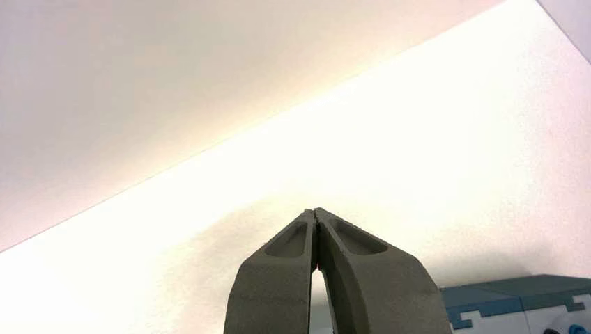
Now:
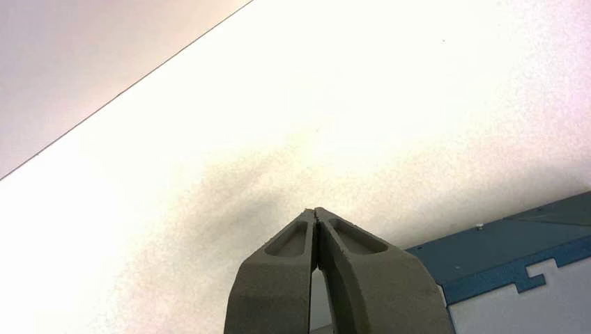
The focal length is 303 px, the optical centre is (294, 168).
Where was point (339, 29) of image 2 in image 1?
[357, 129]
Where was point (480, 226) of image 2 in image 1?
[443, 288]
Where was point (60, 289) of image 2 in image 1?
[131, 281]
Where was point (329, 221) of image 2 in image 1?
on the gripper
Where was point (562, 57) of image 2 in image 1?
[516, 173]
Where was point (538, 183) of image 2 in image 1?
[492, 264]
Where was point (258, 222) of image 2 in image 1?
hidden
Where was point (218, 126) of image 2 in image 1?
[264, 183]
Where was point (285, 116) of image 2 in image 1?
[311, 184]
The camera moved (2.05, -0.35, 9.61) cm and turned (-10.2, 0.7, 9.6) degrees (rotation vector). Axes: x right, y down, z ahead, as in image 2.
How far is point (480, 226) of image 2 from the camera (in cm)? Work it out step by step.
Match in image 1: (443, 288)
Lens distortion: small
Corrected for the turn = (443, 288) rotated by (10.2, -0.7, -9.6) degrees = (445, 205)
Shift in x = 445 - 480 = -35 px
Pixels from centre = 445 - 294 = 151 px
Depth = (focal length × move right - pixels from centre × move ahead) / shift = (303 × 2.05 - 151 × 9.61) / (-35) = (621.15 - 1451.11) / (-35) = -829.96 / (-35) = 23.7 cm
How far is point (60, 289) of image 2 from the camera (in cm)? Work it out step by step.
Match in image 1: (131, 281)
Lens distortion: small
Corrected for the turn = (131, 281) rotated by (10.2, -0.7, -9.6) degrees = (151, 248)
Shift in x = 151 - 60 = 91 px
Pixels from centre = 151 - 294 = -143 px
Depth = (focal length × move right - pixels from centre × move ahead) / shift = (303 × 2.05 - (-143) × 9.61) / 91 = (621.15 - (-1374.23)) / 91 = 1995.38 / 91 = 21.9 cm
